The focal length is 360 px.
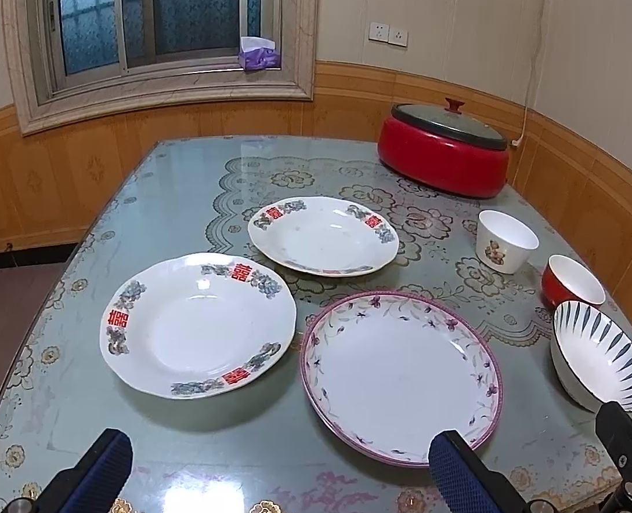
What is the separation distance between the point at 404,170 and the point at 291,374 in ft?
1.881

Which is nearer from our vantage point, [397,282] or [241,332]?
[241,332]

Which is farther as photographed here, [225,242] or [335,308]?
[225,242]

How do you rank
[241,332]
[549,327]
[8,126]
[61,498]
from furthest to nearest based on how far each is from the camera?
[8,126], [549,327], [241,332], [61,498]

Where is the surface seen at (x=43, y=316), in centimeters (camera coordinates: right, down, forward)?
(-34.5, 6.0, 35.4)

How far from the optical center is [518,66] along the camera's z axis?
1393 mm

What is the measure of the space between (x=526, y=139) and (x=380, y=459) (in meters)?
1.913

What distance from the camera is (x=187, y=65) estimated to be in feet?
4.433

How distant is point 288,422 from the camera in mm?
288

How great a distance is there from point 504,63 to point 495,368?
1703 mm

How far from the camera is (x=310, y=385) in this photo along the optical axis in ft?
0.967

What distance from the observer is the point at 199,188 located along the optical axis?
65.5 centimetres

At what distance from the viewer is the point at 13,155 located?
129.8 cm

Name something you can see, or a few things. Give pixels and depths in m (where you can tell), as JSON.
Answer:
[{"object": "glass-topped table", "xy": [177, 178]}, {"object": "blue-striped bowl", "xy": [598, 355]}, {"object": "small white bowl", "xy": [506, 242]}, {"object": "purple-rimmed floral plate", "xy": [401, 378], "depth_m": 0.330}, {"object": "red electric pot", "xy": [445, 156], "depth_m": 0.695}, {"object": "red bowl", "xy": [573, 280], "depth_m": 0.485}]

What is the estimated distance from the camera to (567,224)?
4.445 ft

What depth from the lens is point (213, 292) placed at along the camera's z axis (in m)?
0.392

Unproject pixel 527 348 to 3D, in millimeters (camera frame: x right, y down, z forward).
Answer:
(278, 103, 395)

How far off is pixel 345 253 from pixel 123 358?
318 millimetres
